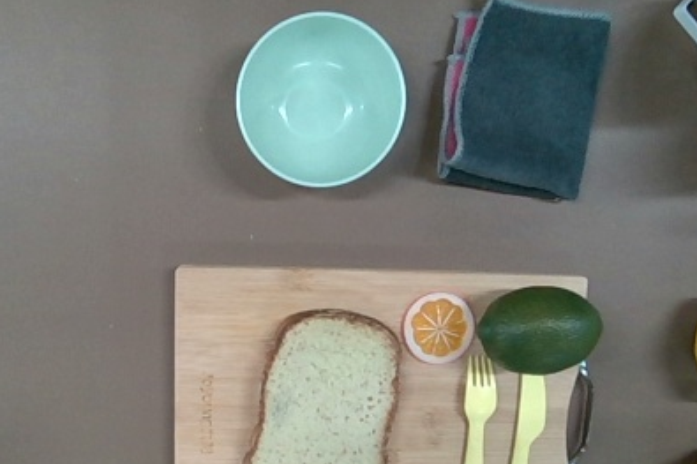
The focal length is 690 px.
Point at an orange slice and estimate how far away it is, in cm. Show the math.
Position in the image: (440, 320)
Edge pixels: (438, 293), (438, 362)
Size in pixels = 362 − 293 = 69 px
Actual size ≈ 5.6 cm
Distance = focal length × actual size ÷ size in pixels = 690 × 5.6 ÷ 69 = 56.0 cm
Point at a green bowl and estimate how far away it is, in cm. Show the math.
Position in the image: (318, 92)
Edge pixels: (321, 13), (321, 186)
Size in pixels = 186 − 13 = 173 px
Actual size ≈ 12.0 cm
Distance = focal length × actual size ÷ size in pixels = 690 × 12.0 ÷ 173 = 47.9 cm
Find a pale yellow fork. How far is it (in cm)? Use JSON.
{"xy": [480, 404], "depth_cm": 55.0}
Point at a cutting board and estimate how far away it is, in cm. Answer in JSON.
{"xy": [233, 311], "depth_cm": 54.6}
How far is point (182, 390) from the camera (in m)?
0.558
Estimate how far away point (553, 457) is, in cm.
56.8
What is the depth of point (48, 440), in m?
0.577
